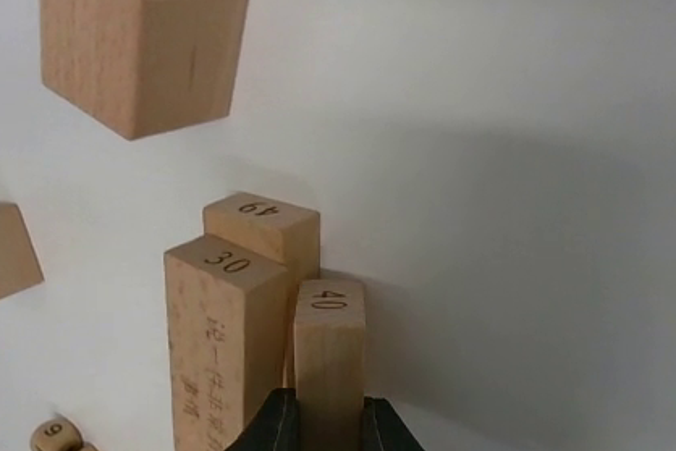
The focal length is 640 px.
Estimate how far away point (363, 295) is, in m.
0.141
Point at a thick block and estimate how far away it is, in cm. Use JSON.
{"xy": [143, 26], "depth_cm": 11.8}
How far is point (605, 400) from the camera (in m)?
0.124
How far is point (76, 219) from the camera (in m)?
0.206
